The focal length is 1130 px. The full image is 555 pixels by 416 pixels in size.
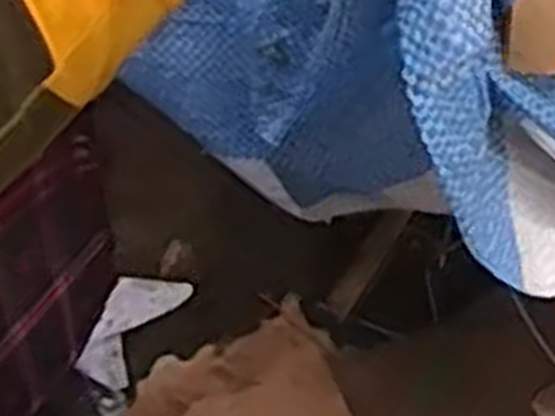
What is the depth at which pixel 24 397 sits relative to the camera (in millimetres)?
426

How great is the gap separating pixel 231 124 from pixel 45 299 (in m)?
0.257

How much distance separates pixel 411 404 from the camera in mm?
731

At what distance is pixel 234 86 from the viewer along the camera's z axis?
642 millimetres

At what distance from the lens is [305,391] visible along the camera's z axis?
74.2 centimetres

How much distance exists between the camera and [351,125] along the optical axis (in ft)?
1.796

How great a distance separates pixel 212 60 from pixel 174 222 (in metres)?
0.182

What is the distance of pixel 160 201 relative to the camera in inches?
31.23

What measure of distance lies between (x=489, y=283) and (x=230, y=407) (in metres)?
0.189

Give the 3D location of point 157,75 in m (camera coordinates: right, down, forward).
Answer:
(-0.064, -0.072, 0.640)

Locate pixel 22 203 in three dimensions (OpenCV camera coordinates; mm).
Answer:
(-85, -1, 402)

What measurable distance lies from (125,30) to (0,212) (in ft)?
0.308

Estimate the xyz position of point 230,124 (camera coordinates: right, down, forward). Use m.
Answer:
(-0.025, -0.047, 0.651)

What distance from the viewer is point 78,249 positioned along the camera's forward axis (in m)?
0.425

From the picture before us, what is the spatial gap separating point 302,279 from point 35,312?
14.52 inches

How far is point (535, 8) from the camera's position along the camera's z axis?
44.8 centimetres

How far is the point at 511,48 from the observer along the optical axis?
456 mm

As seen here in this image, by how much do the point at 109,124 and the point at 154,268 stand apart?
103mm
